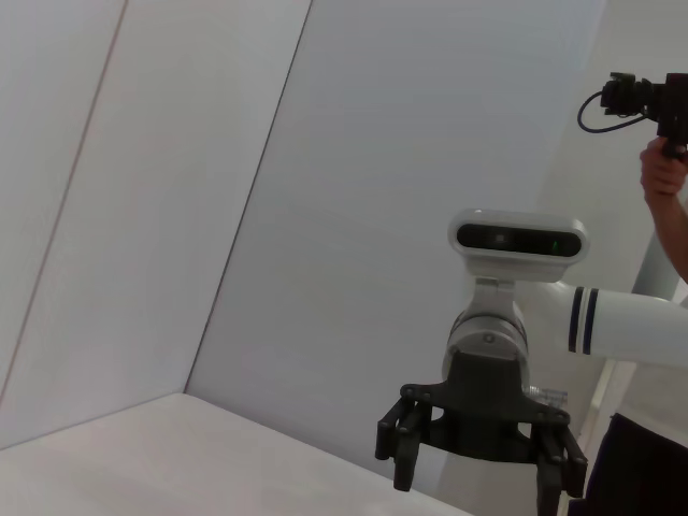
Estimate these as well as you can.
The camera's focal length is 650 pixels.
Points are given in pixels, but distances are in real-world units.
The segment joining the spot at pixel x=30, y=327 and the spot at pixel x=354, y=493 has a length of 40.7 cm.
In camera coordinates, the spot at pixel x=30, y=327 has a depth of 57.8 cm.
Comparing how far the spot at pixel x=151, y=220 and the spot at pixel x=325, y=441 are from the camera, the farther is the spot at pixel x=325, y=441.
From the lens, the spot at pixel x=354, y=493 is about 77.1 cm away.
Between the spot at pixel x=83, y=354 and the spot at pixel x=636, y=168, the greater distance from the camera belongs to the spot at pixel x=636, y=168.
The depth of the spot at pixel x=405, y=45 is 89.1 cm.
